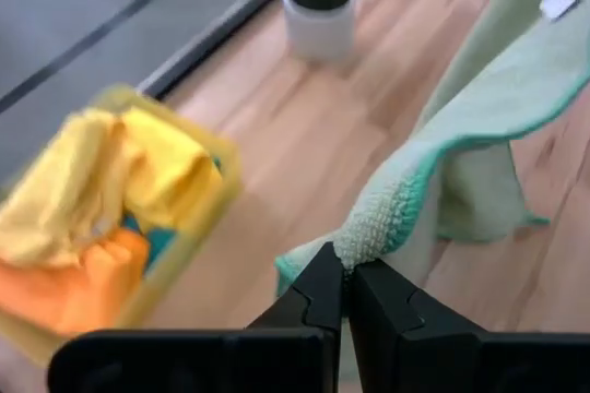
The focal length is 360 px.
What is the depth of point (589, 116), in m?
0.481
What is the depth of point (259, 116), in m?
0.476
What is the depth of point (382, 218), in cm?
9.6
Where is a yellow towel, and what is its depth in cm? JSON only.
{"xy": [116, 162], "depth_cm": 37.0}
